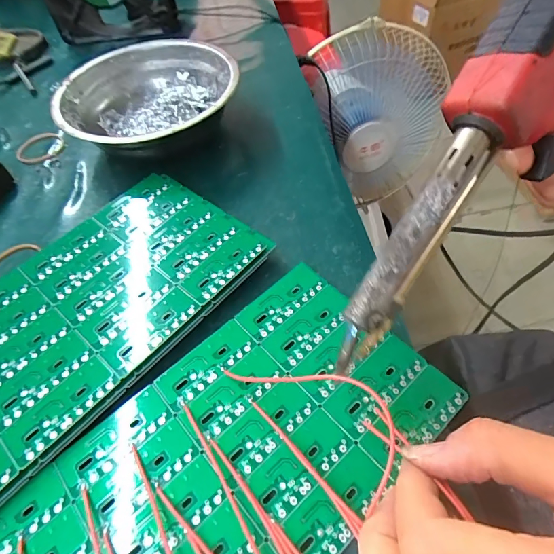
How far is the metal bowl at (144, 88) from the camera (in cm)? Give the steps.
Edges: (54, 123), (236, 62)
True size ~ 14.3 cm
Size in pixels = sqrt((236 - 54)**2 + (123 - 62)**2) = 192 px
Focal length ~ 390 px
Distance = focal length * true size / size in pixels = 390 * 14.3 / 192 = 29.0 cm
